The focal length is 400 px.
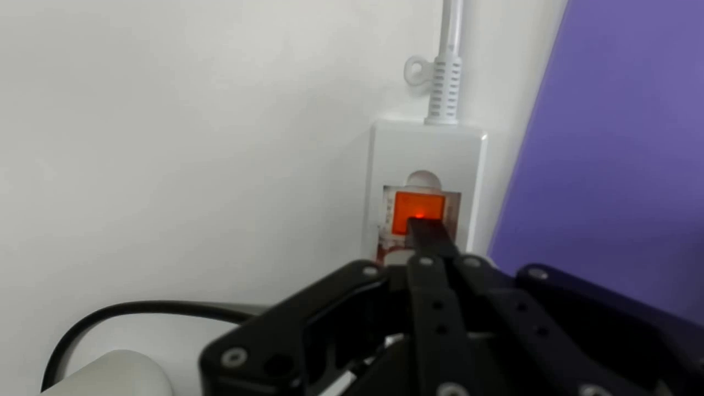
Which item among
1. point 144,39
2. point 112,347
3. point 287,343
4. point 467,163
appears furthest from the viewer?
point 112,347

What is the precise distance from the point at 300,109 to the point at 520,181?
0.118m

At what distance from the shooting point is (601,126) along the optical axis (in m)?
0.191

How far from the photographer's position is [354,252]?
22.4 centimetres

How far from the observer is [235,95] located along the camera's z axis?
0.703ft

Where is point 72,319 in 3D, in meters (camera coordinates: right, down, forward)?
(-0.183, 0.078, 0.263)

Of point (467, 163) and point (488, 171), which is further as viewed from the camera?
point (488, 171)

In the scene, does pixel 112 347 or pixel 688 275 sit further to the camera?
pixel 112 347

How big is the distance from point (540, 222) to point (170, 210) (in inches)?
8.03

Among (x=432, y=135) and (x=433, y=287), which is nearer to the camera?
(x=433, y=287)

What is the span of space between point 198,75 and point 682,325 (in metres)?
0.222

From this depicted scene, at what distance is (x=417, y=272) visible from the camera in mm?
122

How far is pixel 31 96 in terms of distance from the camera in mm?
232

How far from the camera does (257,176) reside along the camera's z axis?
0.730 ft

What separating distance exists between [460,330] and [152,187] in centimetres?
20.4

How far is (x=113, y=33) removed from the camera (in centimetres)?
21.7

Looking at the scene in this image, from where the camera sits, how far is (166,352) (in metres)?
0.258

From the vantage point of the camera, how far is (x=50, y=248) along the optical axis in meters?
0.254

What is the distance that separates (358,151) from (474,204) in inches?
2.72

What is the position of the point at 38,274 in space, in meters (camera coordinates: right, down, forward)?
(-0.203, 0.048, 0.260)

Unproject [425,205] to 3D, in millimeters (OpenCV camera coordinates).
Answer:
(31, 3, 173)

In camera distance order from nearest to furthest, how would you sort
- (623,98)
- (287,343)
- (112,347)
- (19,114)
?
(287,343), (623,98), (19,114), (112,347)

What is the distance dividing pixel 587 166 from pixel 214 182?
0.195 m
